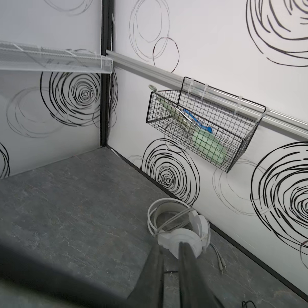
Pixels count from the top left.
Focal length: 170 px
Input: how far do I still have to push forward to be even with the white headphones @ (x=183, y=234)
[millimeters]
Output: 267 mm
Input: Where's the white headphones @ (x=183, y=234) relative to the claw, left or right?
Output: Right
